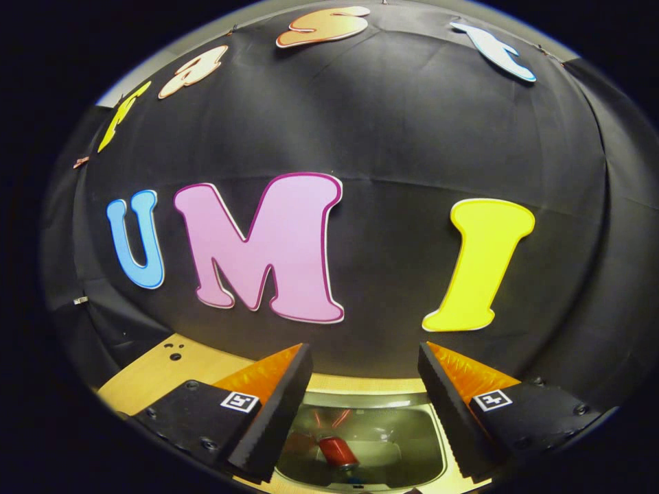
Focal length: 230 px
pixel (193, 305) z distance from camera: 50.5 centimeters
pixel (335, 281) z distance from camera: 37.2 centimeters
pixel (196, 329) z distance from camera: 59.0 centimeters
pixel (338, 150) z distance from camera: 29.4 centimeters
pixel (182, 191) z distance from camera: 36.9 centimeters
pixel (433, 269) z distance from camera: 32.6 centimeters
